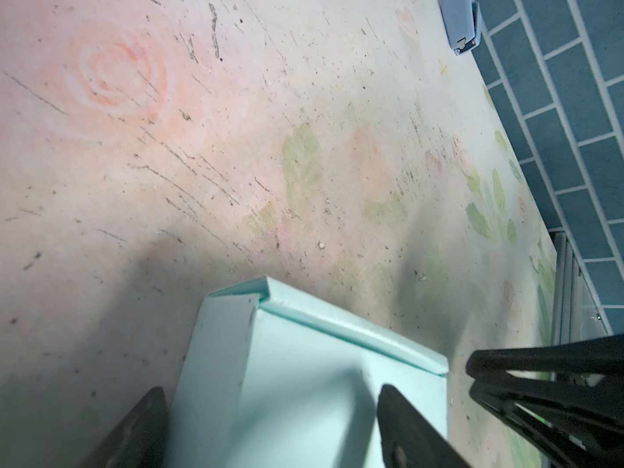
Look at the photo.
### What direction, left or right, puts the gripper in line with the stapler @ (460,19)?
right

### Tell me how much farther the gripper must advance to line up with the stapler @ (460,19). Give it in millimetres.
330 mm

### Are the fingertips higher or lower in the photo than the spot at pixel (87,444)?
higher

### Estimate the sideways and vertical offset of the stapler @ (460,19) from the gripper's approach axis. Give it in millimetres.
220 mm right, 137 mm up

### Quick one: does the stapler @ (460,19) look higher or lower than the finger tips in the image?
higher

